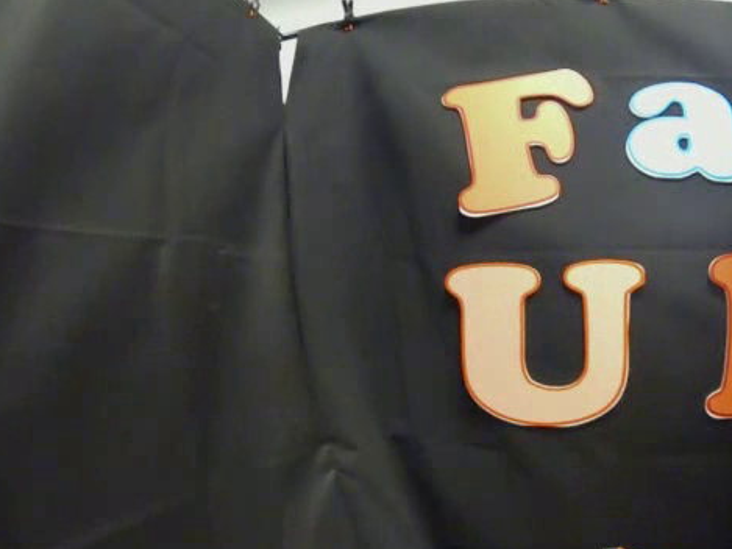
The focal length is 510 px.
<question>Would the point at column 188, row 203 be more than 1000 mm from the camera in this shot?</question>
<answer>No.</answer>
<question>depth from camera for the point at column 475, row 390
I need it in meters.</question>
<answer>Approximately 0.869 m.</answer>
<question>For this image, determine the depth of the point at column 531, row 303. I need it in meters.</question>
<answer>Close to 0.845 m.</answer>
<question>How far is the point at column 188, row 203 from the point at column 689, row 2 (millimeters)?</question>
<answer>Around 1142 mm, point to point.</answer>
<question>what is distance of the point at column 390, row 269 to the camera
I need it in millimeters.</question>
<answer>977 mm.</answer>
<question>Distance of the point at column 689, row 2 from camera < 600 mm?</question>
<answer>No.</answer>
